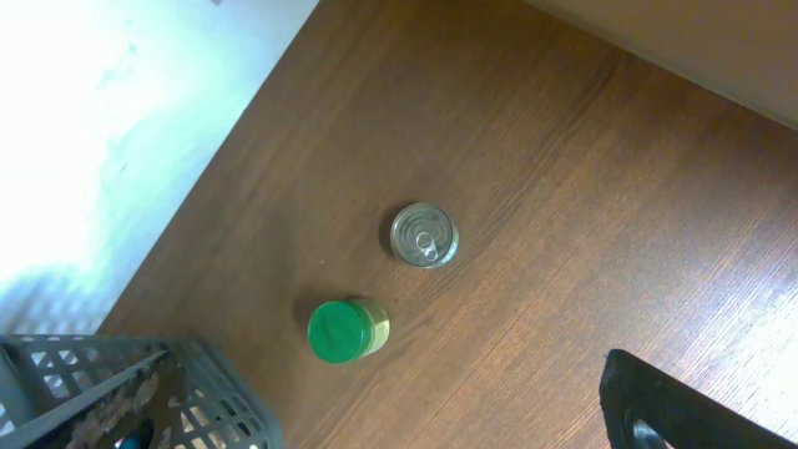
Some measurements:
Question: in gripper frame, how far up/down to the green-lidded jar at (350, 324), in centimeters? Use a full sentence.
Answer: The up/down offset of the green-lidded jar at (350, 324) from the tool axis, in the gripper's frame, is 20.1cm down.

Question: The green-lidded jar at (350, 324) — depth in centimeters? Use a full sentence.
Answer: The depth of the green-lidded jar at (350, 324) is 42.2cm.

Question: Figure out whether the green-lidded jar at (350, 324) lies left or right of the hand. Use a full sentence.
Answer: Horizontally, the green-lidded jar at (350, 324) is offset from the gripper to the left.

